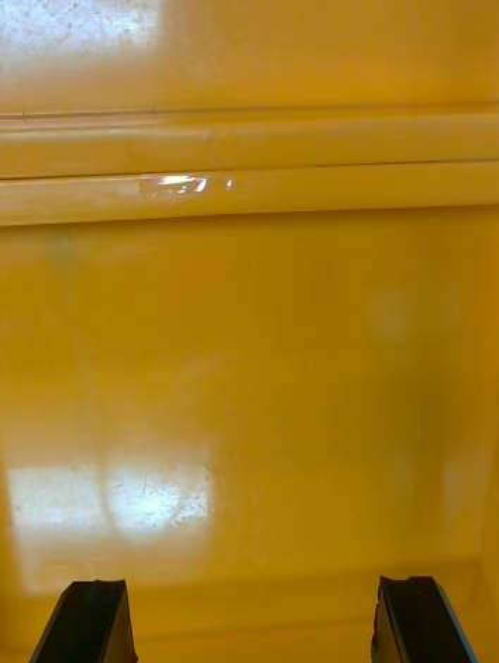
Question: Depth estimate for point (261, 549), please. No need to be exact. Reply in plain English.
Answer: From the lens, point (261, 549) is about 33 cm away.

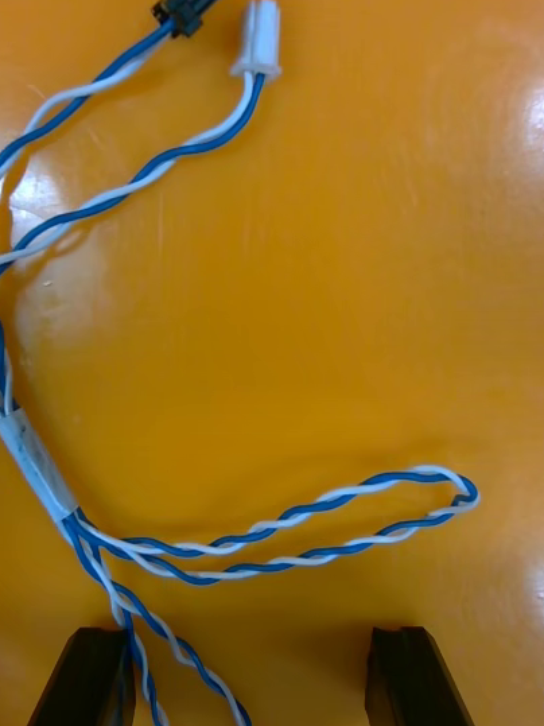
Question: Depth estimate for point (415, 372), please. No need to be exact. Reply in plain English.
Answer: From the lens, point (415, 372) is about 9 cm away.

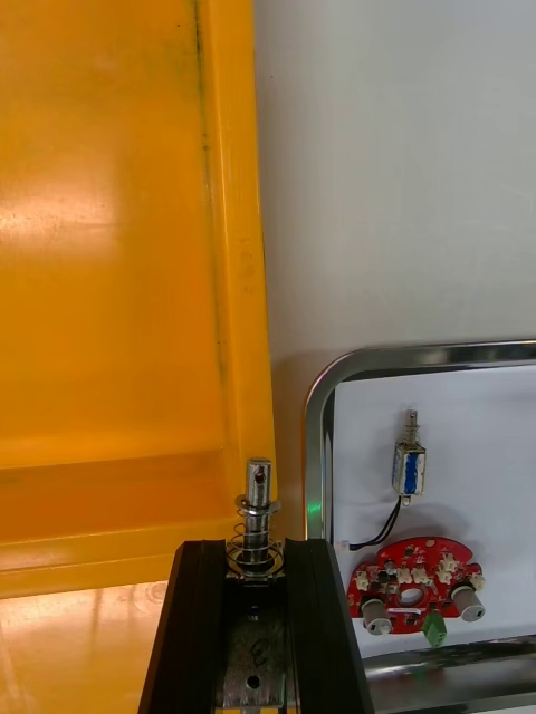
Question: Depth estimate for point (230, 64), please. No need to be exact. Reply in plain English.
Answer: From the lens, point (230, 64) is about 17 cm away.

